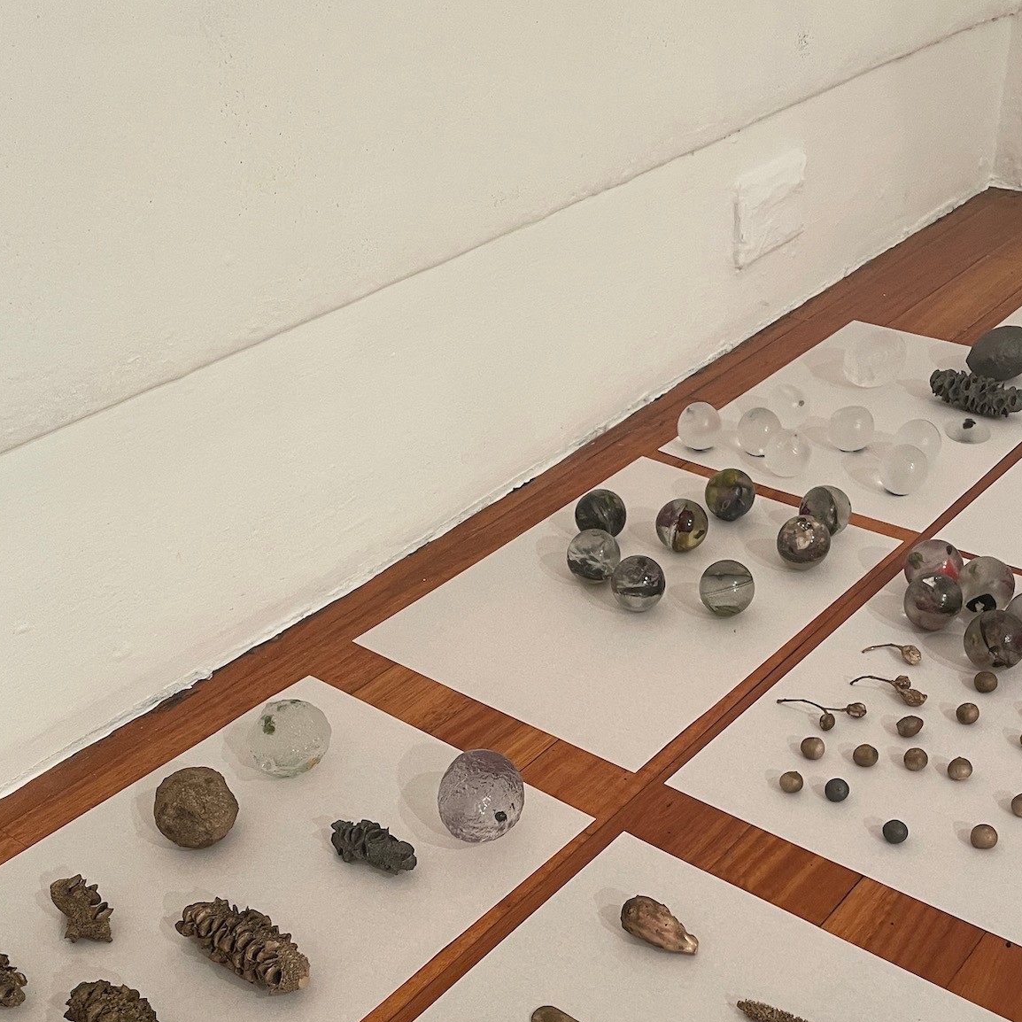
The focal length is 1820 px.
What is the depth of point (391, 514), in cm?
120.1
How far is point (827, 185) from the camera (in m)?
1.51
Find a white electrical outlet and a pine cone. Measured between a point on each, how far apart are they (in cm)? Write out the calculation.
White electrical outlet: pixel (769, 206), depth ≈ 143.6 cm
Pine cone: pixel (244, 943), depth ≈ 88.8 cm
Gap in the image plane ≈ 61.1 cm
Depth gap = 143.6 − 88.8 = 54.8 cm
Straight-line distance = √(gap in the image plane² + depth gap²) = √(61.1² + 54.8²) = 82.1 cm
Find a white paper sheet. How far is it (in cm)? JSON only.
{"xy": [604, 644], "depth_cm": 111.2}
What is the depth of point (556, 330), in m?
1.27
